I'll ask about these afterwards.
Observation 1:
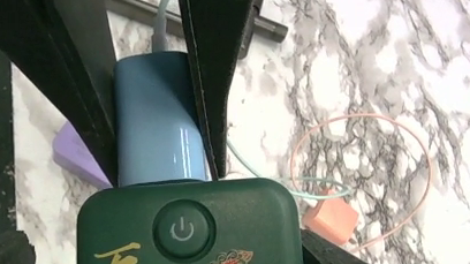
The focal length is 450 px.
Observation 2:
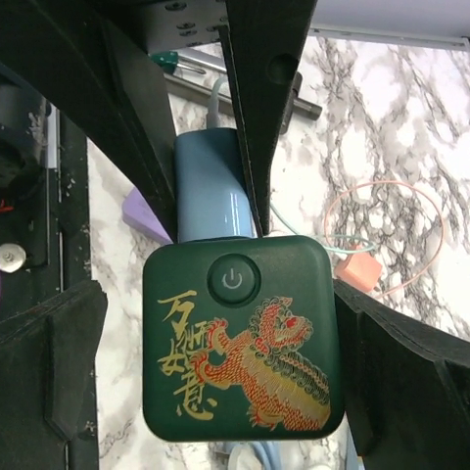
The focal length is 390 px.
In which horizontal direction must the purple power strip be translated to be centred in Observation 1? Right.
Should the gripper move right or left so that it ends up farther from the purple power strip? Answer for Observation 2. Right.
